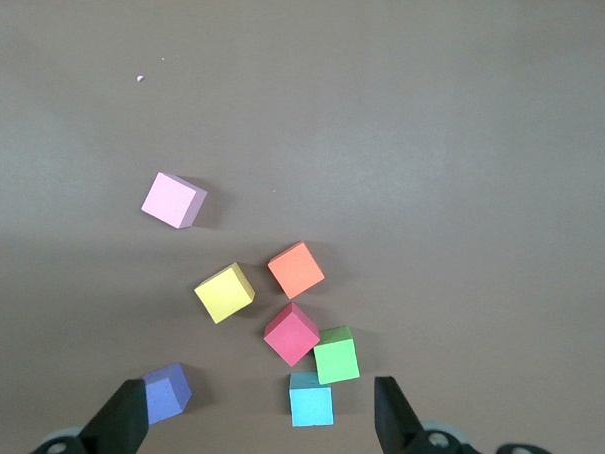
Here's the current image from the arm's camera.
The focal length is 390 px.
### What's the hand-relative offset to the pink block at (175, 200) (cm)? Answer in a sentence.
The fingertips need to go 14.2 centimeters left, 7.3 centimeters up and 39.0 centimeters forward.

### how far forward must the claw go to be level with the yellow block at (226, 292)
(Unit: cm) Tell me briefly.
38.9 centimeters.

### Tell me how far into the scene the green cube at (335, 352) sits, measured from the camera. (Unit: cm) Answer in a sentence.
The camera is 56.2 centimeters from the green cube at (335, 352).

### What is the lateral distance, with direction, from the gripper tips to the yellow block at (226, 292) (cm)? Answer in a sentence.
It comes to 7.3 centimeters left.

### Based on this wrist cam shot, is the green cube at (335, 352) left of where the TCP is now? Reply YES or NO.
NO

